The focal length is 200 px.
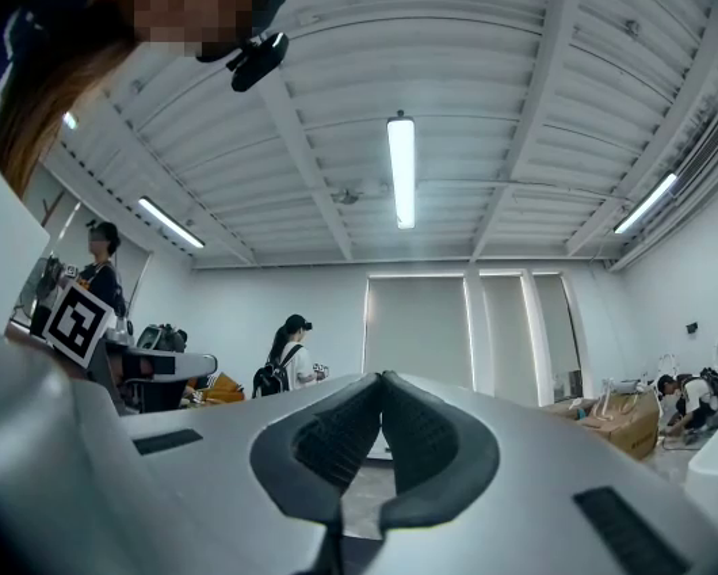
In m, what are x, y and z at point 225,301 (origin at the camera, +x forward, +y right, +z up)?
(4.508, -3.179, -0.383)

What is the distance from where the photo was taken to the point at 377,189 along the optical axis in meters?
2.04

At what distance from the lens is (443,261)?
12.622 ft

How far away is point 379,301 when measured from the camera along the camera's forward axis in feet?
12.96

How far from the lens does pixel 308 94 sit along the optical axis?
1418 mm

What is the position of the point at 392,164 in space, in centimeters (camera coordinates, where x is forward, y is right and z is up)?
(164.2, 28.8, 110.9)

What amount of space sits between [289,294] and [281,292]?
21.5 cm

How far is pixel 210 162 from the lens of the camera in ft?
7.05

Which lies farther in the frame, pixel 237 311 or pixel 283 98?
pixel 237 311

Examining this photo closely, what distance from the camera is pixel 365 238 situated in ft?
11.71

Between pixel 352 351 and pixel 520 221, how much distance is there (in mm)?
3675

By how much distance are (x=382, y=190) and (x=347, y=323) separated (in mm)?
2538

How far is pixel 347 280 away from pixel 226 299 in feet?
9.76

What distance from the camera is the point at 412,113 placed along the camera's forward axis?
150.9 centimetres

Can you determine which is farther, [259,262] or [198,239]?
[259,262]

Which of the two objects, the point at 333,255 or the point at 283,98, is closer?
the point at 283,98

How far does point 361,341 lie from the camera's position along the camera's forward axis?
372.2 centimetres

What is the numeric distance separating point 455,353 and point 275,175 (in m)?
3.98

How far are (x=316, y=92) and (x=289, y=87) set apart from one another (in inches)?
10.47

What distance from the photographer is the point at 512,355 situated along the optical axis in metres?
3.06

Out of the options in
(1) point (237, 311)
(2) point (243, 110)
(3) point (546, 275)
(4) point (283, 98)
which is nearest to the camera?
(4) point (283, 98)

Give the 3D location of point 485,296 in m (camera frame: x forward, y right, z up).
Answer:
(3.497, 2.407, -0.206)

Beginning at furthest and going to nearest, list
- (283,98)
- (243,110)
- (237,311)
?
(237,311)
(243,110)
(283,98)
